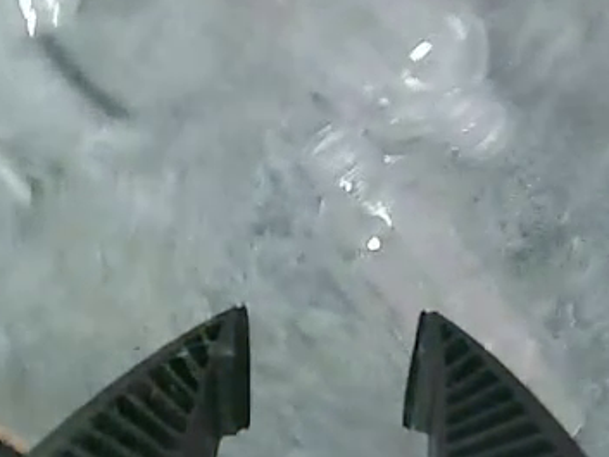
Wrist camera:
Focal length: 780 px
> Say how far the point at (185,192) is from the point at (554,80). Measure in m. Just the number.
0.114
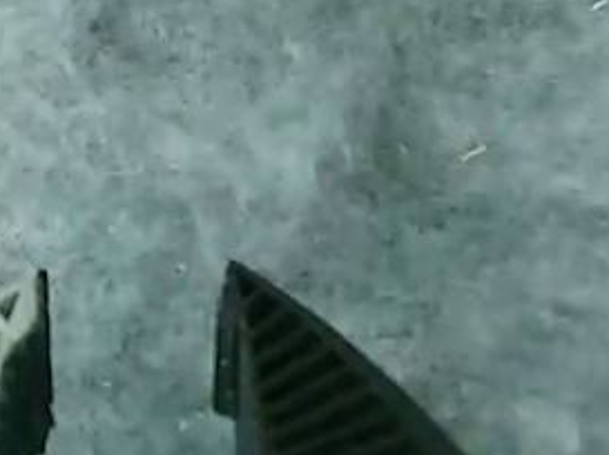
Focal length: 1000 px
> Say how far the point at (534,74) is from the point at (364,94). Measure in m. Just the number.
0.029
